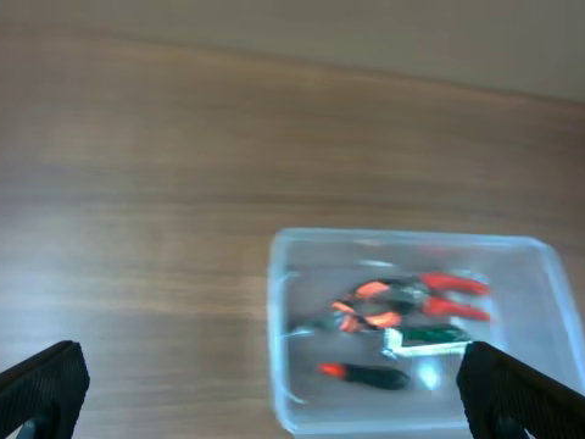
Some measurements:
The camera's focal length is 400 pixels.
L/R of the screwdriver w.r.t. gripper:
right
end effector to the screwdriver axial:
25 centimeters
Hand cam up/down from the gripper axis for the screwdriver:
down
